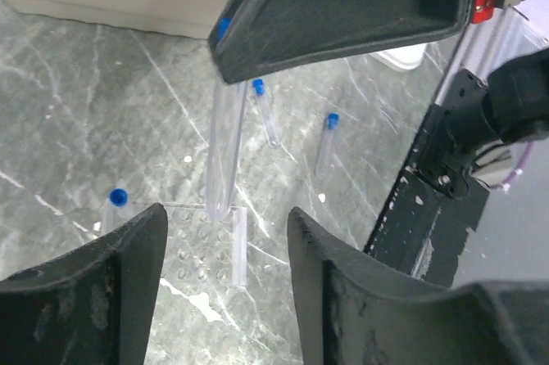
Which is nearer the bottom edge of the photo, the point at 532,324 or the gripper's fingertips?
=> The point at 532,324 is nearer the bottom of the photo than the gripper's fingertips.
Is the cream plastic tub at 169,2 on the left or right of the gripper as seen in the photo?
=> That's left.
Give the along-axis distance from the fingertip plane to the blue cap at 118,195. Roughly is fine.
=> Something like 7 cm.
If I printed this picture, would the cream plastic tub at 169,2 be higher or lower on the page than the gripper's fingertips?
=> The cream plastic tub at 169,2 is higher in the picture.
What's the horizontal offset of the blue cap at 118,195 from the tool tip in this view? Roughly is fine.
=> 9 cm left.
